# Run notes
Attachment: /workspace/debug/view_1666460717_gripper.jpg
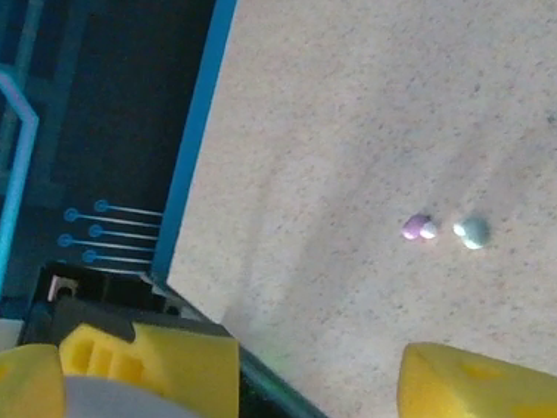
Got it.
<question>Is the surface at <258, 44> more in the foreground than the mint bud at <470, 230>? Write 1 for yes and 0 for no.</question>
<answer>0</answer>
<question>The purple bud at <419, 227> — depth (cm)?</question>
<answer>46.1</answer>
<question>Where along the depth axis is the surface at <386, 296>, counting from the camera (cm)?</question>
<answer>49.1</answer>
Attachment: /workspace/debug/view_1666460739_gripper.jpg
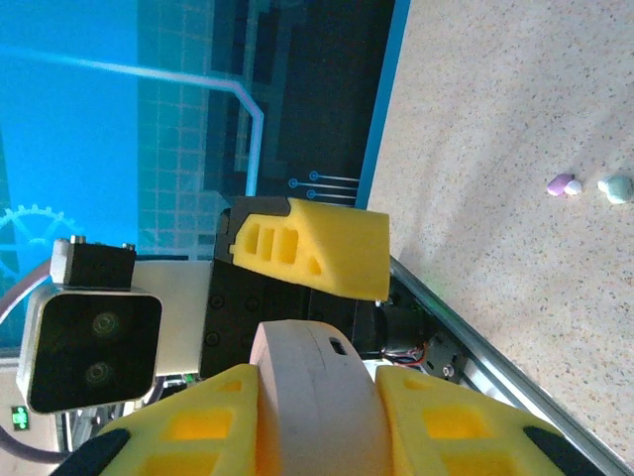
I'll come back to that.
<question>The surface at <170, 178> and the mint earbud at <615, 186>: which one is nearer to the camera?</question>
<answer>mint earbud at <615, 186></answer>
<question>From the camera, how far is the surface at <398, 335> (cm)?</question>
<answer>49.7</answer>
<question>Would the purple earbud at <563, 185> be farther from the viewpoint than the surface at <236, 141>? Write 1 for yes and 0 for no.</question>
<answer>0</answer>
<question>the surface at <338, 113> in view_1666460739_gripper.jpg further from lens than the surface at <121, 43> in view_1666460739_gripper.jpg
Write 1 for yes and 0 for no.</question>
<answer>1</answer>
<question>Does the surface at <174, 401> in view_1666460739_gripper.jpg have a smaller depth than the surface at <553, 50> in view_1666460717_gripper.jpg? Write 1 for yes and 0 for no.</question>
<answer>1</answer>
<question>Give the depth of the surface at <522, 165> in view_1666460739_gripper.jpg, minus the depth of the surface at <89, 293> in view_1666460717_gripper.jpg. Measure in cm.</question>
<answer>18.0</answer>
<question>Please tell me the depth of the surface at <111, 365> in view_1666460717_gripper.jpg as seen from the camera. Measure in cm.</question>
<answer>16.8</answer>
